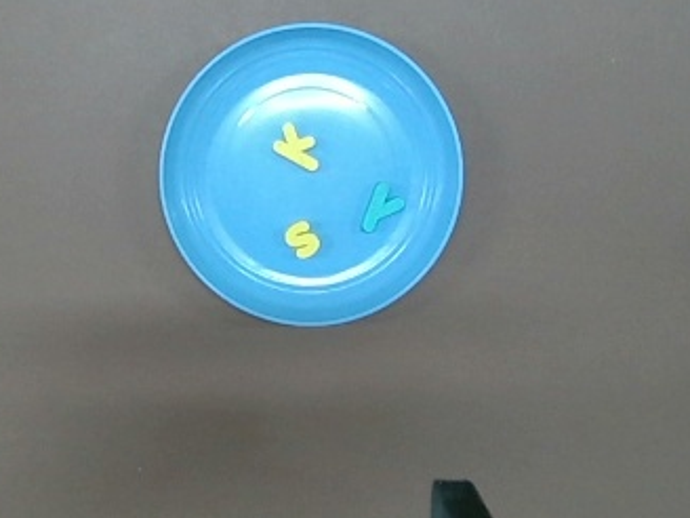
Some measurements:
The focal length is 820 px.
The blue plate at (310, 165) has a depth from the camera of 54.8 cm.
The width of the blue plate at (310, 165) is 19.6 cm.
